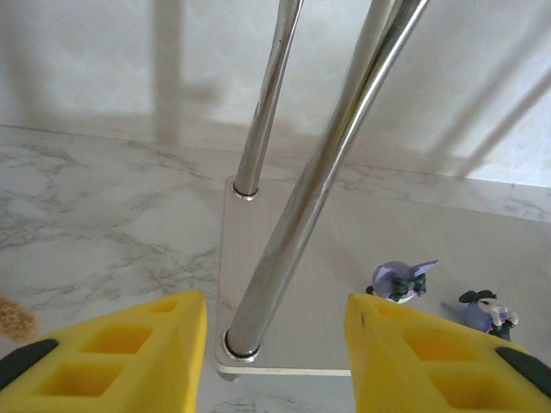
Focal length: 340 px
### Sorting the brown teddy bear and the purple-and-white figurine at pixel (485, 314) by pixel x in ascending order, which comes first, the brown teddy bear or the purple-and-white figurine?
The brown teddy bear.

### After a 180-degree roll of the camera about its lens axis, is the brown teddy bear pictured to the right or left of the purple-and-white figurine?
Right.

